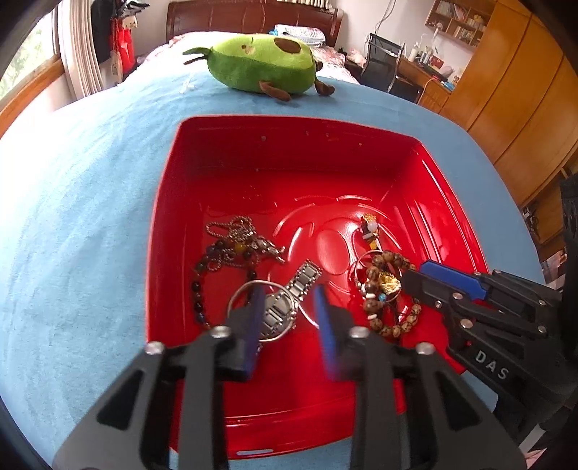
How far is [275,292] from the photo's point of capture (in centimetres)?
16.5

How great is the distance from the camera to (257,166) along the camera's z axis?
21.7cm

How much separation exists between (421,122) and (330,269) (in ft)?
1.517

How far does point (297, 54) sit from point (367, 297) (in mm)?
354

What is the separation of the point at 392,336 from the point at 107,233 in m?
0.277

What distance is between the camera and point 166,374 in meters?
0.058

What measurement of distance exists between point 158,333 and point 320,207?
0.585ft

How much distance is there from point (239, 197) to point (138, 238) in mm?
104

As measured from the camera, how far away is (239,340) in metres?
0.076

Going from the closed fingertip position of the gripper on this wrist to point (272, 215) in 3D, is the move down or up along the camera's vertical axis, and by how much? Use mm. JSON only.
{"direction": "up", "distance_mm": 56}

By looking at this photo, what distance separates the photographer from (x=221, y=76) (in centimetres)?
27.4

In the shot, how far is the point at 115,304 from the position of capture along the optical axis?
13.5cm

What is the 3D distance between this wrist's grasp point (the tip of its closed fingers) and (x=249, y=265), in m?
0.055

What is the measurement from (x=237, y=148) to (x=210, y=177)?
0.041 metres

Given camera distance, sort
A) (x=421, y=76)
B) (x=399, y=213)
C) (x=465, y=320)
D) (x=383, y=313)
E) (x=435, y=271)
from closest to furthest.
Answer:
(x=465, y=320)
(x=435, y=271)
(x=383, y=313)
(x=399, y=213)
(x=421, y=76)

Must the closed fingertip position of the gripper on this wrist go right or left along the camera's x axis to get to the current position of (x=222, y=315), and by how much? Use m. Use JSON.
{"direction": "left", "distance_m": 0.049}

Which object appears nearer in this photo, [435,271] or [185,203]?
[435,271]

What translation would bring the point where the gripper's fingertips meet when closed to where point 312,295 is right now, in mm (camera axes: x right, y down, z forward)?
(18, 11, 42)

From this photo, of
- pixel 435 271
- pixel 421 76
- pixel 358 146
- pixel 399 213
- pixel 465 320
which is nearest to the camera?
pixel 465 320

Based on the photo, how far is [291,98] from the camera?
317 mm

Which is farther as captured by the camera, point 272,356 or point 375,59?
point 375,59

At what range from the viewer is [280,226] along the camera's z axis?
0.199 m

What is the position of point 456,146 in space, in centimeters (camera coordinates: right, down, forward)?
(41.5, -22.7, 40.0)

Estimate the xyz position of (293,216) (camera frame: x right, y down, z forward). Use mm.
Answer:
(3, -21, 207)

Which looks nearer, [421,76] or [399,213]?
[399,213]

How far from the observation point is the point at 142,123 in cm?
24.1

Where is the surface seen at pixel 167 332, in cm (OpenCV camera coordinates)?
(-6.9, 5.4, 10.4)
